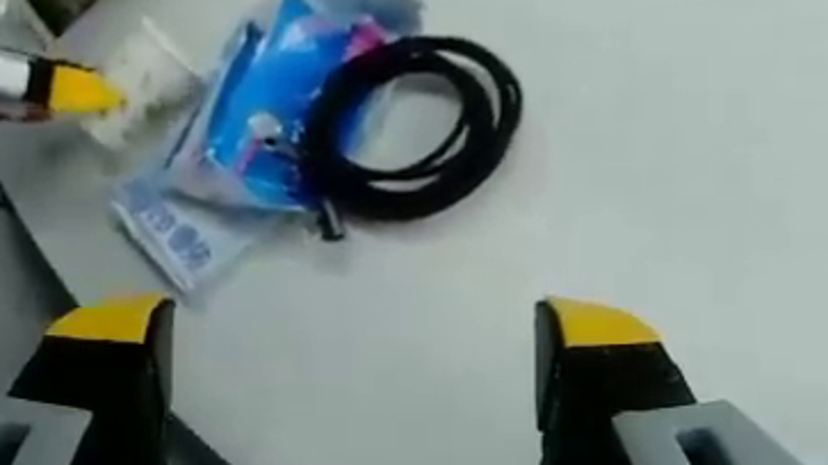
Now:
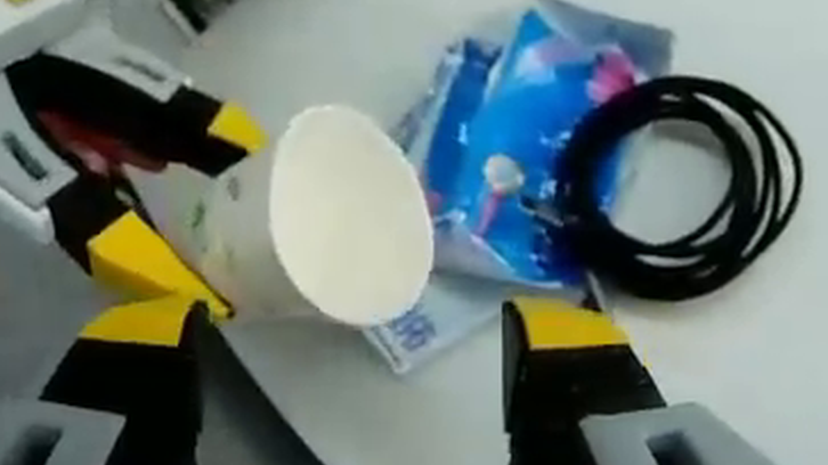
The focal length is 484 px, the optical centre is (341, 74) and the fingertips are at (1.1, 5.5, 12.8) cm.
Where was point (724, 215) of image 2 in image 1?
[451, 148]
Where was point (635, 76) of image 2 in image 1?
[384, 39]
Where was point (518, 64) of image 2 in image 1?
[284, 38]
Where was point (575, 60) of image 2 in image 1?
[332, 30]
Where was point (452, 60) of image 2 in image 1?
[239, 39]
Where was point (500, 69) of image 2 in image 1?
[267, 42]
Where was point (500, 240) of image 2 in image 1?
[257, 176]
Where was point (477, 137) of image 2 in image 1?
[243, 97]
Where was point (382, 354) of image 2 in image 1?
[167, 274]
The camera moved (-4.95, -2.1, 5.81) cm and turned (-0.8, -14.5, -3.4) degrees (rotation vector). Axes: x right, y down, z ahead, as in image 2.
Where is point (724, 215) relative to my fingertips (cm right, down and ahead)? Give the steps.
Same point in image 1: (451, 148)
Lens distortion: too large to triangulate
Estimated depth ≈ 14.4 cm
Right of the camera ≈ 15.5 cm
Down from the camera ≈ 5.7 cm
Offset = (right, down, depth) − fingertips = (15.5, 5.7, 14.4) − (1.1, 5.5, 12.8) = (14.4, 0.2, 1.6) cm
Between the fingers? no
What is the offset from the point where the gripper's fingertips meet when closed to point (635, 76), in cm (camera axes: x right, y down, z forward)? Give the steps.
Same point in image 1: (384, 39)
Lens distortion: too large to triangulate
Estimated depth ≈ 21.2 cm
Right of the camera ≈ 14.8 cm
Down from the camera ≈ 0.1 cm
Offset = (right, down, depth) − fingertips = (14.8, 0.1, 21.2) − (1.1, 5.5, 12.8) = (13.7, -5.4, 8.4) cm
Between the fingers? no
